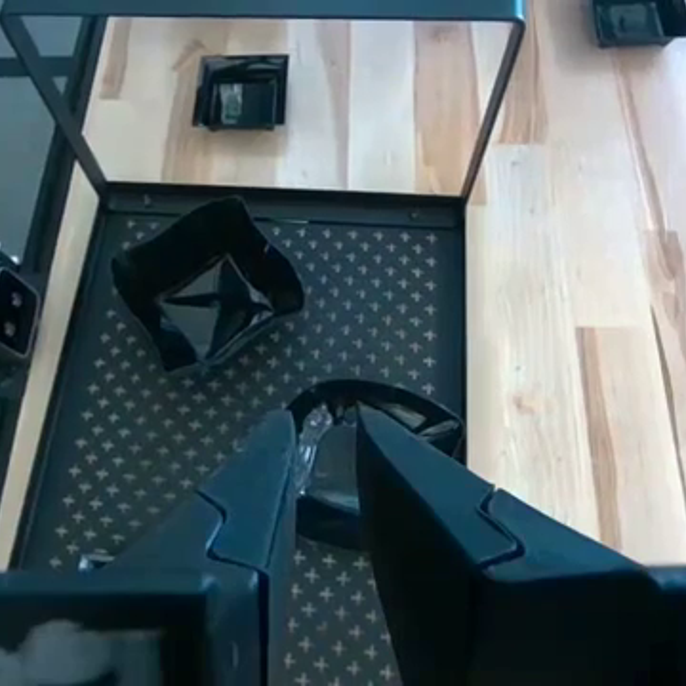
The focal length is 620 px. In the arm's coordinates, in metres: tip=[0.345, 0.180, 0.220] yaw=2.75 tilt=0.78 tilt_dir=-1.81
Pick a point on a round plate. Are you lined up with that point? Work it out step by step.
Round plate: pixel (332, 458)
Going straight down, the gripper lands at: (368, 552)
Error right in the image ≈ -0.015 m
Error up in the image ≈ 0.044 m
Image right, in the arm's axes = (cos(yaw), sin(yaw)) = (cos(2.75), sin(2.75)) = (-0.924, 0.382)
Image up, in the arm's axes = (-sin(yaw), cos(yaw)) = (-0.382, -0.924)
Move = error right × image right + error up × image up = -0.015 × (-0.924, 0.382) + 0.044 × (-0.382, -0.924) = (-0.003, -0.046) m
New position = tip + move = (0.345, 0.180) + (-0.003, -0.046) = (0.342, 0.134) m
Length of the move = √((-0.003)² + (-0.046)²) = 0.046 m
Lined up (within 0.02 m)? 0.046 ≥ 0.02, so no
